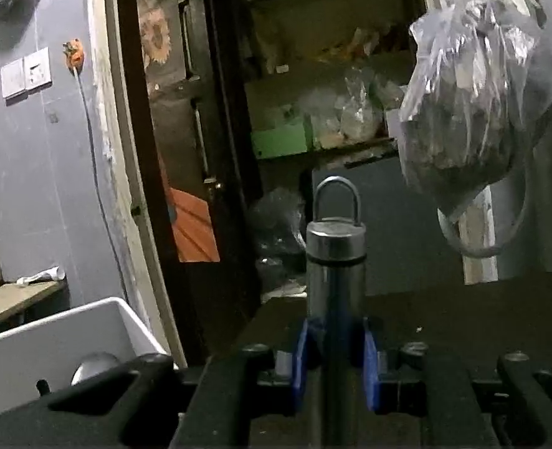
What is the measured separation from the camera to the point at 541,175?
2.295 ft

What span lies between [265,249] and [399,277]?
734 millimetres

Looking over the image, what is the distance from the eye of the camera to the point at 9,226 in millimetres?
1081

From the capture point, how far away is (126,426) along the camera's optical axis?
0.064m

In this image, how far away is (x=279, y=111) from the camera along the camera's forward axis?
6.998 feet

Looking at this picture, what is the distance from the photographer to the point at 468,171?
0.534 metres

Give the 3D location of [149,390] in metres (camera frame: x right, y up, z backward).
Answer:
(-0.023, -0.030, -0.078)

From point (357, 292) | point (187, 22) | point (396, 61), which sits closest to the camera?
point (357, 292)

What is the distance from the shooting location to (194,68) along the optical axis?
1688 mm

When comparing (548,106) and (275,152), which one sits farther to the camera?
(275,152)

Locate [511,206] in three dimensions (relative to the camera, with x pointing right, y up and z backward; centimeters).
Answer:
(41.8, 3.2, -74.9)

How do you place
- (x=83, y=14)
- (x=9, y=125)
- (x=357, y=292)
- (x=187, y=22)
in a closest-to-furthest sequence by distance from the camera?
(x=357, y=292)
(x=83, y=14)
(x=9, y=125)
(x=187, y=22)

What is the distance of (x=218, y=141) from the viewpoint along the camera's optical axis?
5.626 feet

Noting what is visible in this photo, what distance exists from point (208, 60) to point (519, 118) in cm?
139.6

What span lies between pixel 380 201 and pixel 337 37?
1.122m

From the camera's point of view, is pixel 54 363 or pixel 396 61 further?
pixel 396 61

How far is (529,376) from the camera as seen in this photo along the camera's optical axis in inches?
2.86

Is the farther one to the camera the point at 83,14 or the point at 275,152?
the point at 275,152

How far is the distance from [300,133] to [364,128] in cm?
29.4

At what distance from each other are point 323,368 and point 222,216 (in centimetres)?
165.6

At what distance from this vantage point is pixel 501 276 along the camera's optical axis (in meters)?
0.802

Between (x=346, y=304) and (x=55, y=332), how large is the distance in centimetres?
16.8

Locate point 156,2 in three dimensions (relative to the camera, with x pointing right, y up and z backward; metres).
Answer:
(-0.504, 0.885, -1.678)
